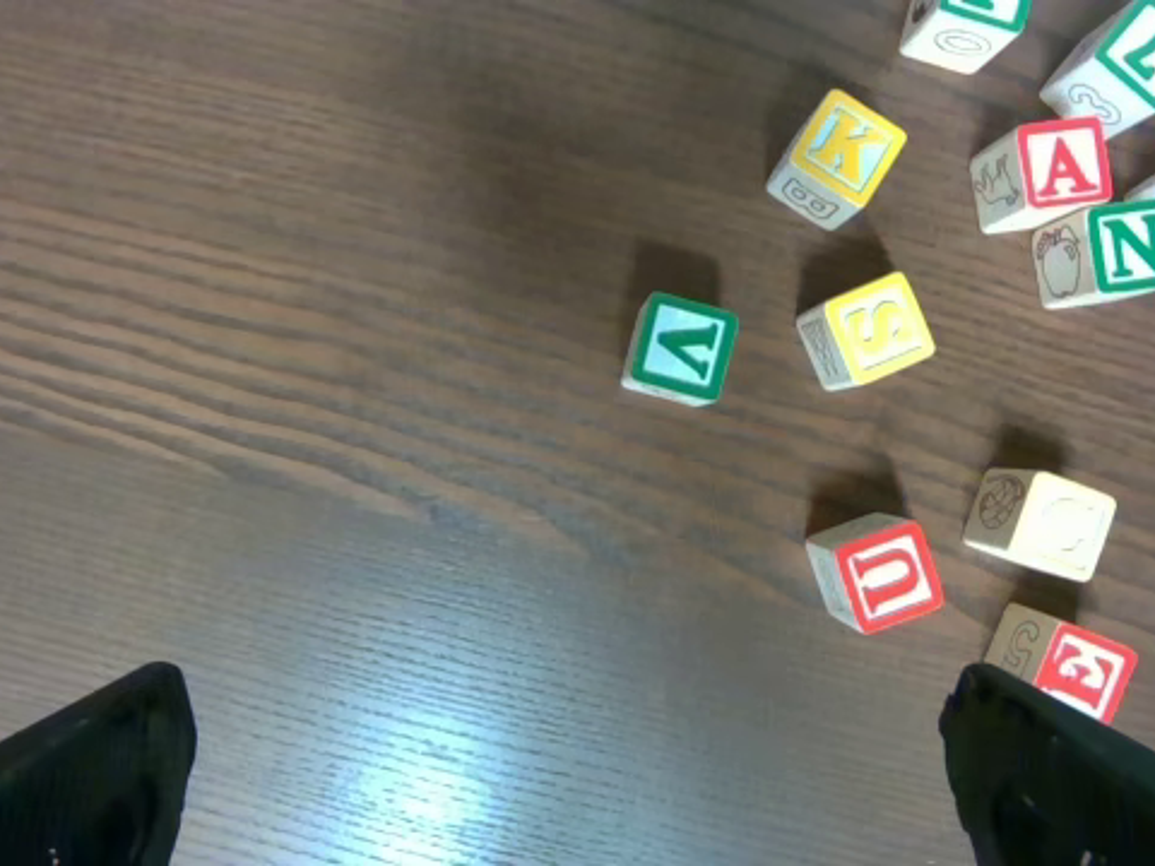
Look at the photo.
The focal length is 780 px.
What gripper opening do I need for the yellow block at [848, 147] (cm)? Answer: about 3.1 cm
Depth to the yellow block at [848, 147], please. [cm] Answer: about 26.0 cm
